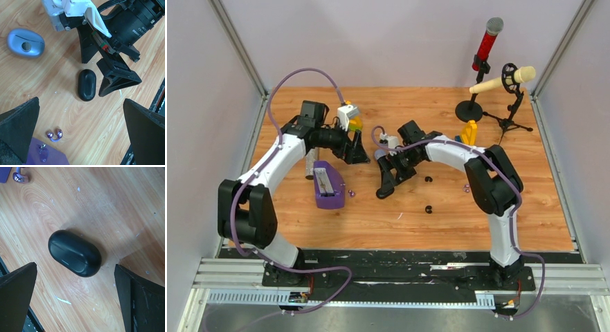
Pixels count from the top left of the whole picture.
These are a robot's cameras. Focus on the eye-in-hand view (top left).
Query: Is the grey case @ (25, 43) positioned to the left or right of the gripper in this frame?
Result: Left
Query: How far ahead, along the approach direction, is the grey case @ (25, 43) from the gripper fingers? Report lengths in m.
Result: Approx. 0.128 m
